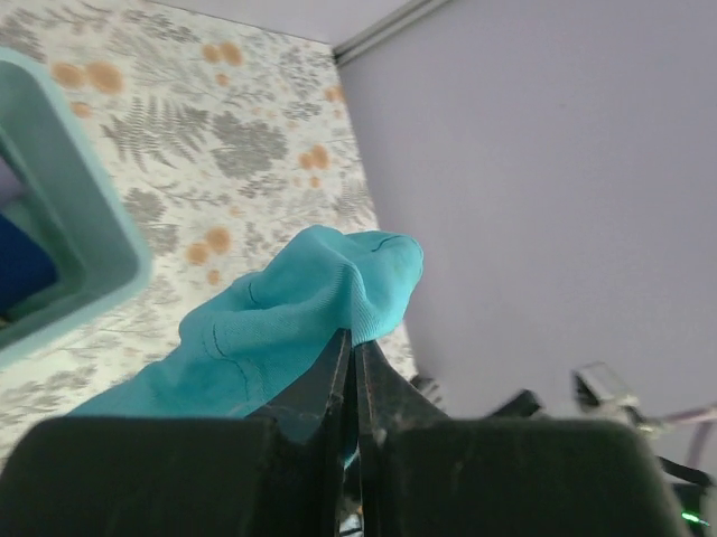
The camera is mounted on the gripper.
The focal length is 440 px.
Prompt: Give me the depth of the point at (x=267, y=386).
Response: 6.0 in

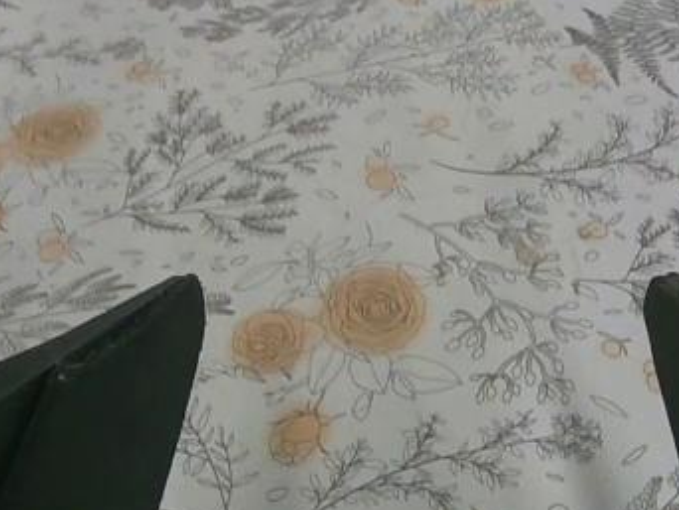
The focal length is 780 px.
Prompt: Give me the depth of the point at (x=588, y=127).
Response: 13.6 in

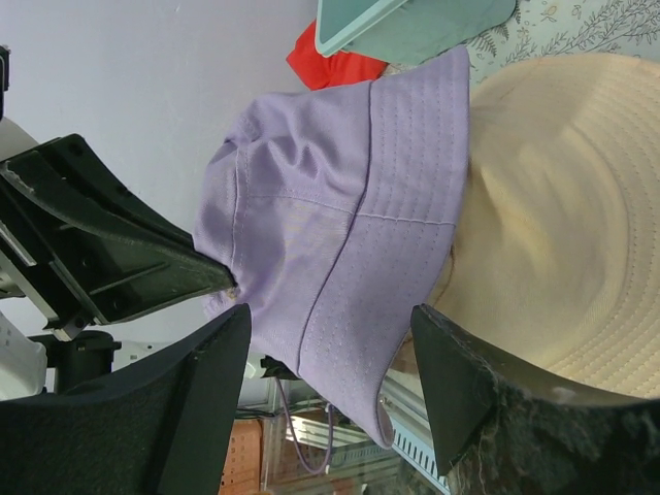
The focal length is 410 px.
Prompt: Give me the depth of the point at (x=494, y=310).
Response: 7.7 in

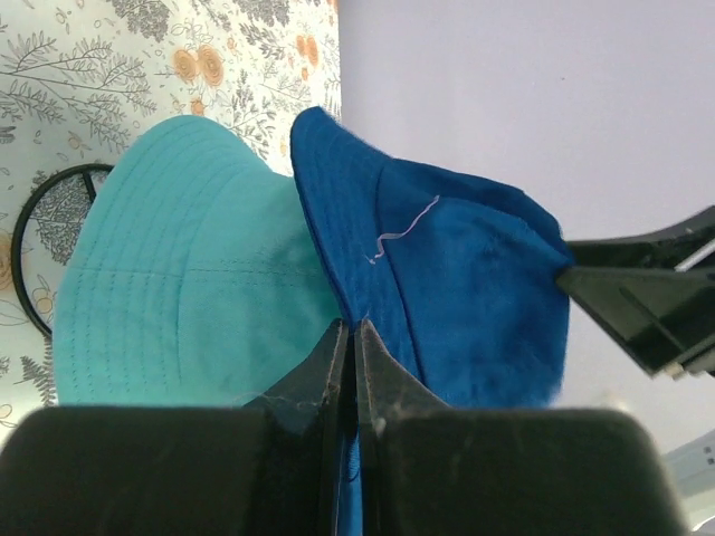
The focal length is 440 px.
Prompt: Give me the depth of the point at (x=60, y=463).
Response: 1.2 in

